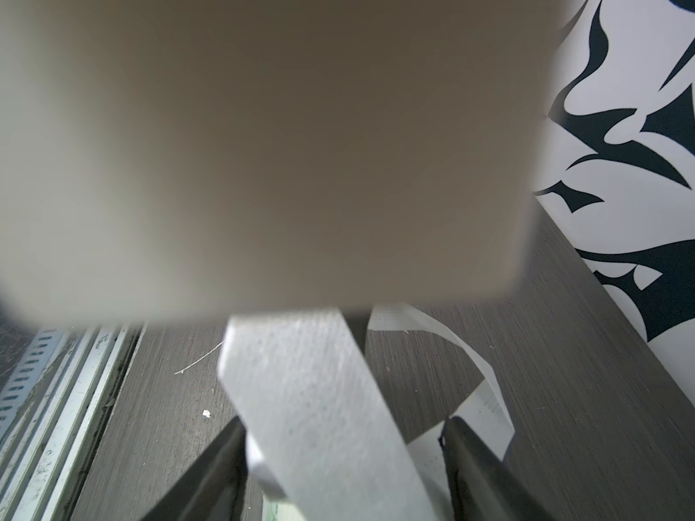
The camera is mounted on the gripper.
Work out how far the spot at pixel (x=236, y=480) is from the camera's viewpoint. About 3.3 inches.
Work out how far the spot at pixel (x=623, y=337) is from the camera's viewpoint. About 15.6 inches.
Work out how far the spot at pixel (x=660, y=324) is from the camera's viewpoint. About 15.2 inches.
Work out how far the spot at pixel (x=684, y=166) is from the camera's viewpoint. About 14.0 inches.
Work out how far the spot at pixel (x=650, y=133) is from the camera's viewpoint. About 15.4 inches.
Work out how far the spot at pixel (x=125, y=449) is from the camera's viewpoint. About 13.3 inches.
